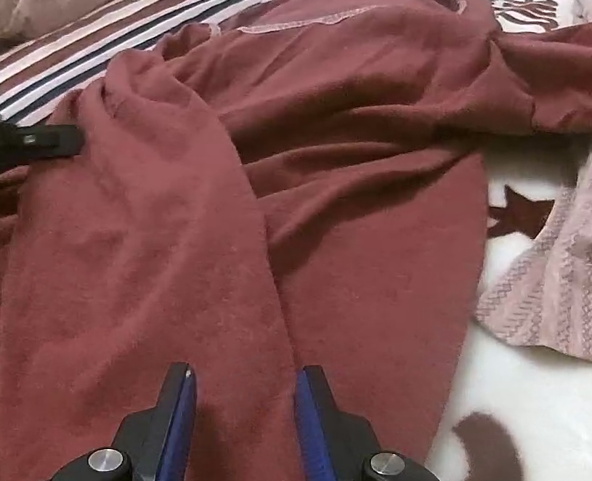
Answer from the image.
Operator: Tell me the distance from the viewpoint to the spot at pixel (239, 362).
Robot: 12.9 cm
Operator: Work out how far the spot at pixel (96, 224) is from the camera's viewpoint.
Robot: 18.6 cm
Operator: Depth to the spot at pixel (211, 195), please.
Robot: 17.8 cm
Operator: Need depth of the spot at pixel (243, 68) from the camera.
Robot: 27.2 cm
